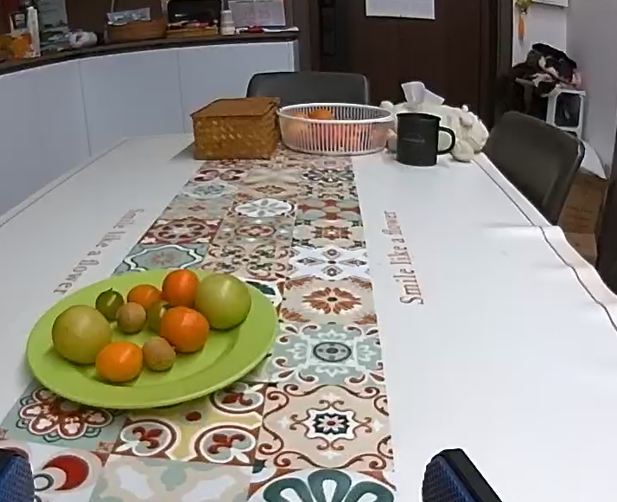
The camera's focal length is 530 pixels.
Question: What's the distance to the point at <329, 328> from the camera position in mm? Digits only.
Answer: 482

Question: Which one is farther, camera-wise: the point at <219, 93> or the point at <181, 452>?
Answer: point at <219, 93>

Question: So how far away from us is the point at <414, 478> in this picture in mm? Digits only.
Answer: 317

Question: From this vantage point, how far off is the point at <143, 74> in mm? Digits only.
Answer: 2043

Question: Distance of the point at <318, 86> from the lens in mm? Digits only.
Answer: 1526

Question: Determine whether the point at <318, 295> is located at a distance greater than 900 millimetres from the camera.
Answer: no

